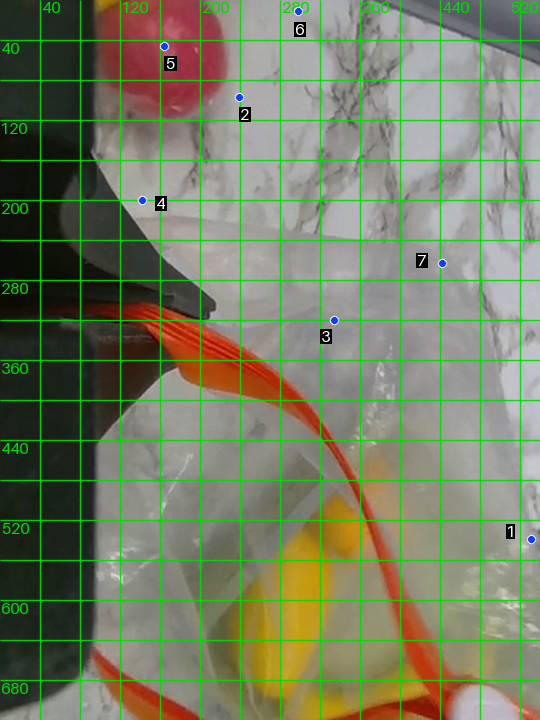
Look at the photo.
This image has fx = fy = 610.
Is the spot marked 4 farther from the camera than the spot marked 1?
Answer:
no
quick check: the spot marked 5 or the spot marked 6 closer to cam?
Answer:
the spot marked 5
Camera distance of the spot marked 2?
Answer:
~17.6 in
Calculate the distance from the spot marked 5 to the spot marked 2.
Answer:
~4.0 in
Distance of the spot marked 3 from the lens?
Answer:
~18.6 in
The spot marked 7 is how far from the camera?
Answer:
~20.1 in
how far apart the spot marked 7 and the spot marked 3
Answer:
~4.5 in
